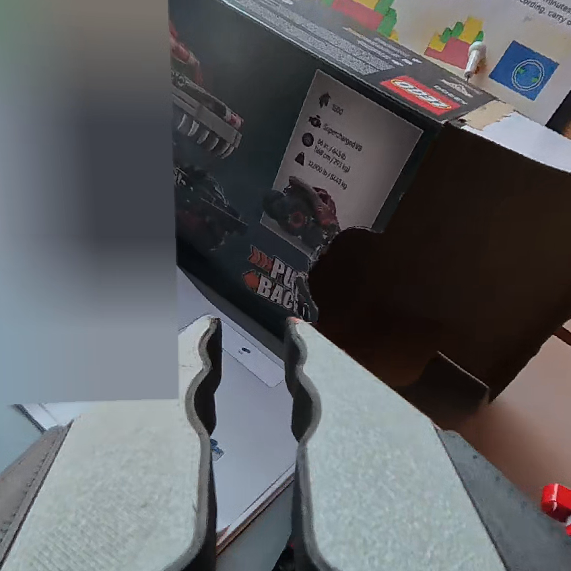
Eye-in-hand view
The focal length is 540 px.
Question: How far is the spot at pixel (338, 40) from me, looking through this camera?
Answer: 28.3 centimetres

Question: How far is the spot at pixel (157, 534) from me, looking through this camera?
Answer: 6.9 centimetres

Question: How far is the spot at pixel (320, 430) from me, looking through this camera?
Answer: 9.2 centimetres

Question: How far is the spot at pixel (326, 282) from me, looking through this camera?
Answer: 29.1 centimetres

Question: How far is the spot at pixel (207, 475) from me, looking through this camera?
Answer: 8.1 centimetres

